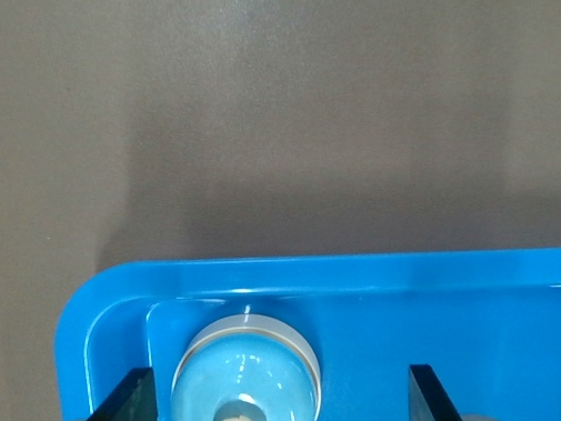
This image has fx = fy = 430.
[request] Work out how much the end effector should move sideways and vertically to point at the bell at 244,394.
[reply] left by 0.013 m; down by 0.004 m
[request] From the camera, how far is the bell at 244,394?
[reply] 0.156 m
